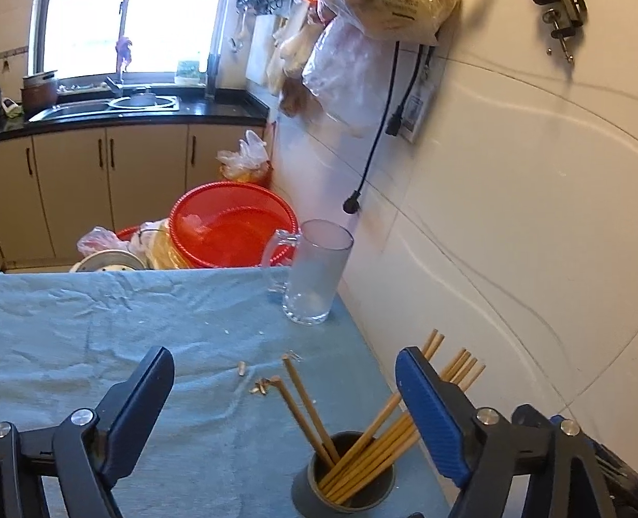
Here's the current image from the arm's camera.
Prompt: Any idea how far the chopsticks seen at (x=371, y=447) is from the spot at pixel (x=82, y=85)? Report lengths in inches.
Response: 82.4 in

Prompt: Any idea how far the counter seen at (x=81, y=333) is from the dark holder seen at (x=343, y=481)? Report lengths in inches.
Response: 15.6 in

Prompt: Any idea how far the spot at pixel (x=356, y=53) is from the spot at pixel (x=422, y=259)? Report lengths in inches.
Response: 16.5 in

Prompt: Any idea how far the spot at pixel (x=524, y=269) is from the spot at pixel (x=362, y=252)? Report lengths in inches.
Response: 15.5 in

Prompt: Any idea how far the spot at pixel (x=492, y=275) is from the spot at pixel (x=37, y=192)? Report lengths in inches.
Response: 65.9 in

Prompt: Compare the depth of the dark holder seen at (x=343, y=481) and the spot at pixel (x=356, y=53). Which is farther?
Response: the spot at pixel (x=356, y=53)

